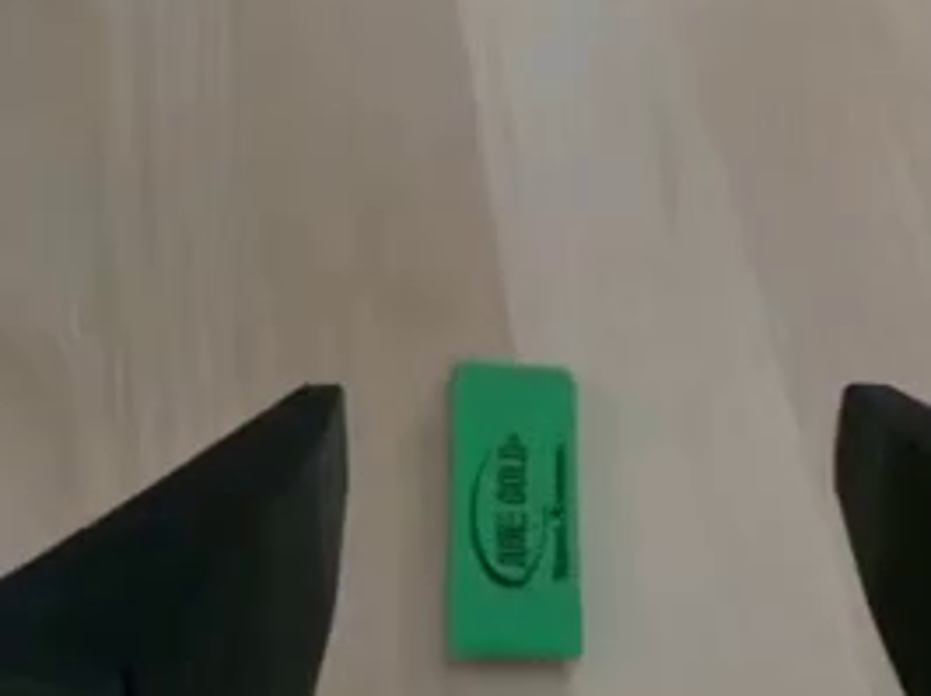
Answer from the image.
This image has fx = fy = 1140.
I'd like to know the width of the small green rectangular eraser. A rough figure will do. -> 2 cm.
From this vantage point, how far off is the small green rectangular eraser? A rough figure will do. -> 17 cm.
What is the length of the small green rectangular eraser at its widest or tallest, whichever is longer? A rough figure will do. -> 5 cm.
